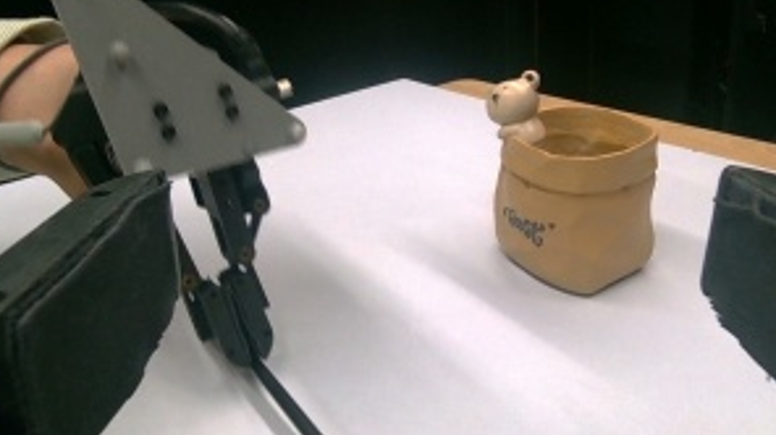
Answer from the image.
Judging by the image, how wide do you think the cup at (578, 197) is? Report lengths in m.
0.08 meters.

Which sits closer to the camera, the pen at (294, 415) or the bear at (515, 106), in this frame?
The pen.

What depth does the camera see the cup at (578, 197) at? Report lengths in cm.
27 centimeters.

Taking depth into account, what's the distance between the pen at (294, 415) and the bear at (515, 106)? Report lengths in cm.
18 centimeters.

